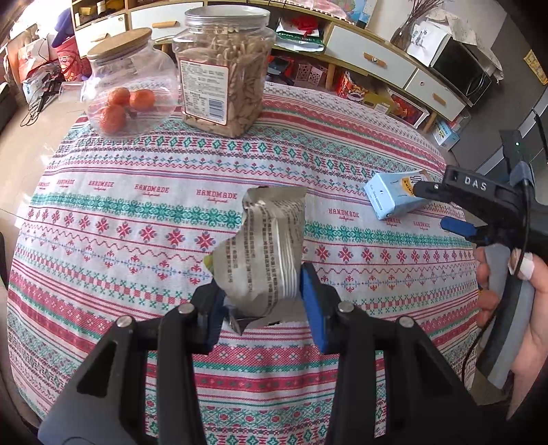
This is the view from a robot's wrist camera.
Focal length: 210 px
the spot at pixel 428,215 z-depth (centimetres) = 25.7
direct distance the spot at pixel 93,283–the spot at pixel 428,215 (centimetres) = 44.0
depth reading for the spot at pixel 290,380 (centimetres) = 13.9
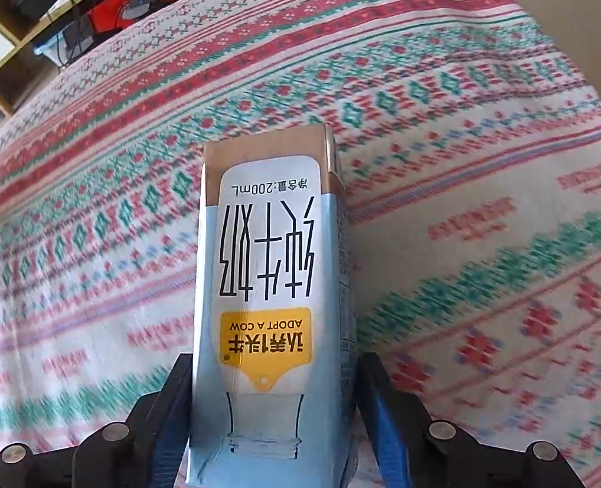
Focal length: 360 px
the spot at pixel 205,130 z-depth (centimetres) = 18.0
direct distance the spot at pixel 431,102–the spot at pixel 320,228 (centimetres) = 9.9
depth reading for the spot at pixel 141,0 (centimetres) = 65.4
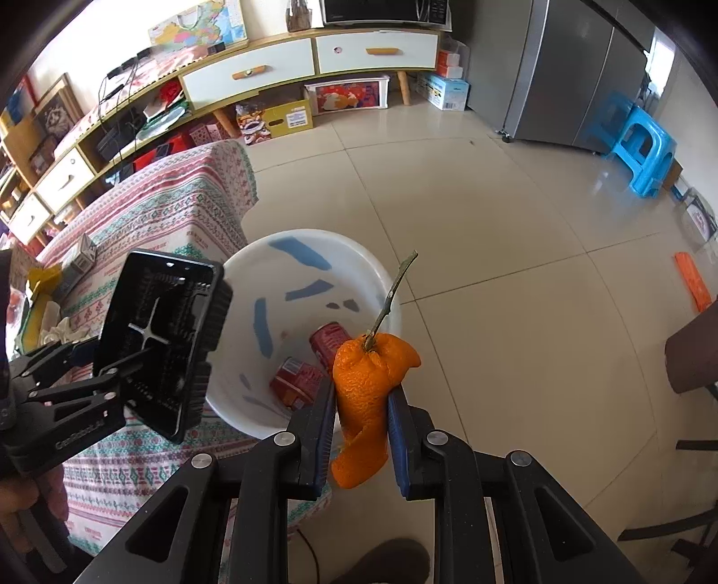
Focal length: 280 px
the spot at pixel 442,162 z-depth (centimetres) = 76.7
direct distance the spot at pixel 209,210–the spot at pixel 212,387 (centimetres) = 23.4
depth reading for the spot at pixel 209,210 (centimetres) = 30.4
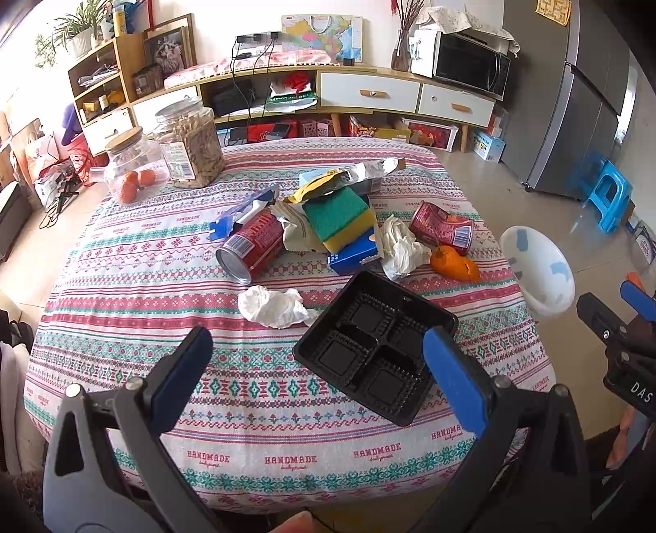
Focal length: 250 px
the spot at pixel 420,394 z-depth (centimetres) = 16.0
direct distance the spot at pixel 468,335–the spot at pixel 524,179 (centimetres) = 139.8
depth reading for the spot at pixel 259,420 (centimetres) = 17.0
